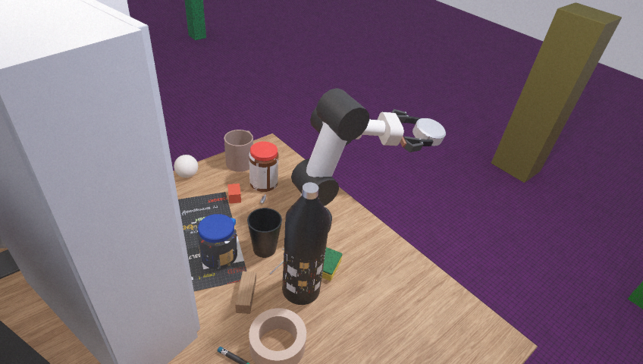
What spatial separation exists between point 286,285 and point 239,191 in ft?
1.140

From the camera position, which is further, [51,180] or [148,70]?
[148,70]

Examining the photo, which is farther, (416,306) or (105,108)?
(416,306)

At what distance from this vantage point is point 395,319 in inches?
37.72

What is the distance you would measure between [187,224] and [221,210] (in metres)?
0.095

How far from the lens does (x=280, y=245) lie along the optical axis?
1094 mm

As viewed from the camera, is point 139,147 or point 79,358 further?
point 79,358

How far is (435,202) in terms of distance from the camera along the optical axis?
238.1 cm

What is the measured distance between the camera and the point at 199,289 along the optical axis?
3.191 ft

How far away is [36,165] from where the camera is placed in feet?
1.475

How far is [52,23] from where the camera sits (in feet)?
1.535

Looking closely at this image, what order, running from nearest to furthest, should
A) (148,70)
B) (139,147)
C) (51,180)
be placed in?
(51,180) → (148,70) → (139,147)

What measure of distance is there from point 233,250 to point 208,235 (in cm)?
8.1

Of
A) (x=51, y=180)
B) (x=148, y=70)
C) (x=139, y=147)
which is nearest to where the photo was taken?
(x=51, y=180)

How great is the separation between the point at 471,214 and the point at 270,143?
1504 mm

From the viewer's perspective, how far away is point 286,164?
1.350 m

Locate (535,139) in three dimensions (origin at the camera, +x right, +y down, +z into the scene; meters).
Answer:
(1.207, -0.241, 2.429)

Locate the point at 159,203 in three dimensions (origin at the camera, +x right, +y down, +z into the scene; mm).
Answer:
(-233, 31, 620)

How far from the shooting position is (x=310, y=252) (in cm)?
85.3

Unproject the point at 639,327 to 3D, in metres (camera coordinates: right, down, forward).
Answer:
(1.382, 0.631, 1.872)

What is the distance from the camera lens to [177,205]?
2.189 feet

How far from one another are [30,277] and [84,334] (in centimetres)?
20.1

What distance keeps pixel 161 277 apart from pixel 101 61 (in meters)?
0.375
